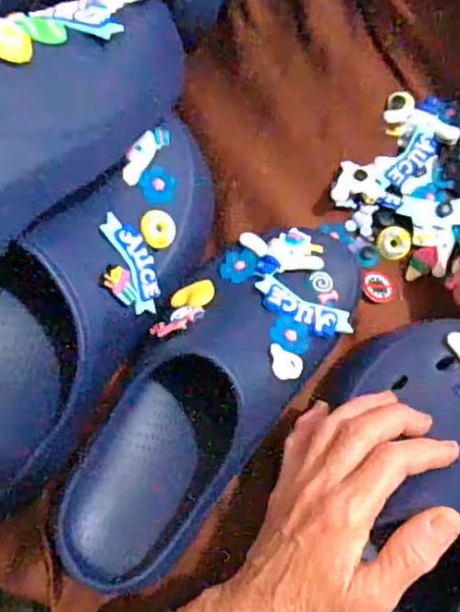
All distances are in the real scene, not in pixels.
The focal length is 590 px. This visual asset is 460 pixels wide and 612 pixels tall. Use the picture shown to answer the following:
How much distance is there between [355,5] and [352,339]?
294 millimetres

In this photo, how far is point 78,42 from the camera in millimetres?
337

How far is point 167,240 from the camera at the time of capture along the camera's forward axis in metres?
0.394

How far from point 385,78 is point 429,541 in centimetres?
37.7

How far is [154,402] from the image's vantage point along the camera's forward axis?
15.00 inches

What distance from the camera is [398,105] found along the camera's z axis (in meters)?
0.488

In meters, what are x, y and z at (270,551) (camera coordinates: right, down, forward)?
(0.021, 0.126, 0.292)

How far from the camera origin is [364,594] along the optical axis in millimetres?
264

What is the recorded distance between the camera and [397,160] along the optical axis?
45.9 centimetres

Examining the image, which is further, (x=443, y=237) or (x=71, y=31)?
(x=443, y=237)

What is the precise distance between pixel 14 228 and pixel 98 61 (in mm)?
104

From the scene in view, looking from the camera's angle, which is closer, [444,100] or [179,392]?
[179,392]

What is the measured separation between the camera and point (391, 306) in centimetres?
42.3

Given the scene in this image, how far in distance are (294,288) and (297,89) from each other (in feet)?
0.678

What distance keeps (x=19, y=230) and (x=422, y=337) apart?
24.9 centimetres

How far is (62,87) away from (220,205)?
149mm

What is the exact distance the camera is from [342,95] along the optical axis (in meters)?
0.498

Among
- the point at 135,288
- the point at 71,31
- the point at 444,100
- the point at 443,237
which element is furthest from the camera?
the point at 444,100

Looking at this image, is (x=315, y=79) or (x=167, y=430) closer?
(x=167, y=430)

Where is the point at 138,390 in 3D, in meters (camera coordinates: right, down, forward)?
(-0.059, 0.055, 0.376)

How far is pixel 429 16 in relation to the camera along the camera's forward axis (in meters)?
0.519

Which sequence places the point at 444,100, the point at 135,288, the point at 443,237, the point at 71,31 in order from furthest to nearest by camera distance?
the point at 444,100 → the point at 443,237 → the point at 135,288 → the point at 71,31

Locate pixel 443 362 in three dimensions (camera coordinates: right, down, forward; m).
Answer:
(0.132, 0.035, 0.363)
